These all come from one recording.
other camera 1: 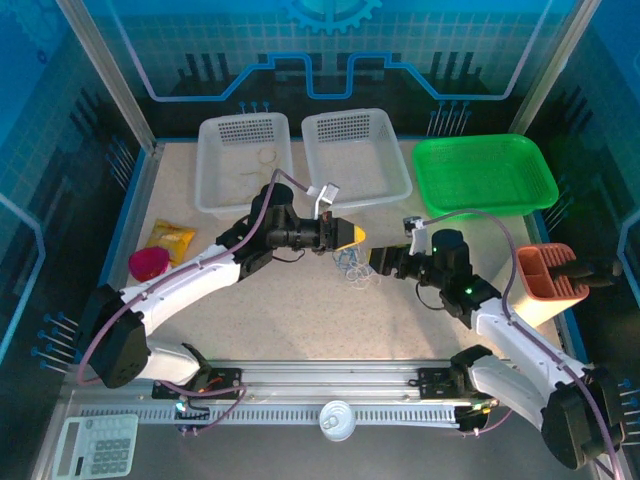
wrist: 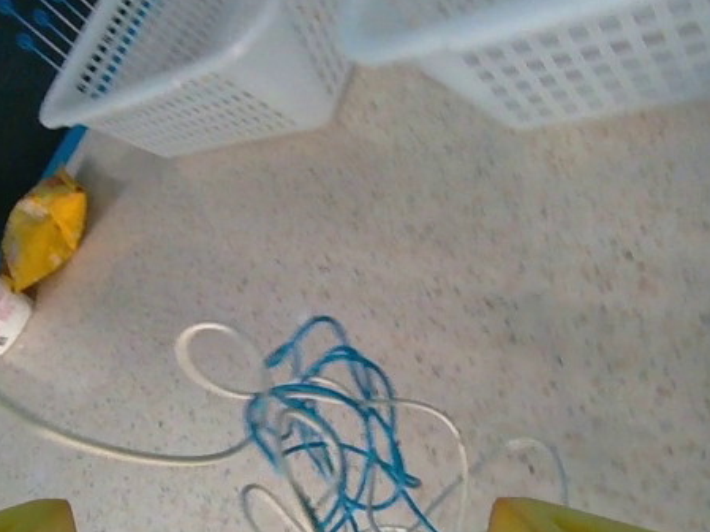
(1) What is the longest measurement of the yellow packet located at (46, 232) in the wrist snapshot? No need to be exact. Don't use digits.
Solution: one hundred ten millimetres
